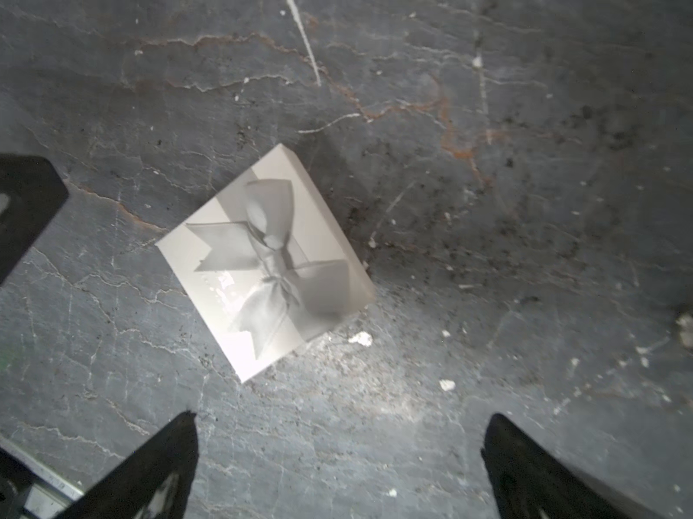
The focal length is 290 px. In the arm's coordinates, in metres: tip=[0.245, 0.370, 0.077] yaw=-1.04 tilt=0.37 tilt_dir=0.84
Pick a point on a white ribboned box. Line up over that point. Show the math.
White ribboned box: pixel (218, 290)
Going straight down, the gripper lands at: (361, 345)
Offset right in the image ≈ -0.061 m
Offset up in the image ≈ 0.035 m
Image right, in the arm's axes = (cos(yaw), sin(yaw)) = (cos(-1.04), sin(-1.04)) = (0.506, -0.862)
Image up, in the arm's axes = (-sin(yaw), cos(yaw)) = (0.862, 0.506)
Move = offset right × image right + offset up × image up = -0.061 × (0.506, -0.862) + 0.035 × (0.862, 0.506) = (-0.001, 0.070) m
Goal = tip + move = (0.245, 0.370) + (-0.001, 0.070) = (0.244, 0.440) m
Length of the move = √((-0.001)² + 0.070²) = 0.070 m
Lined up before the move (within 0.02 m)? 0.070 ≥ 0.02, so no
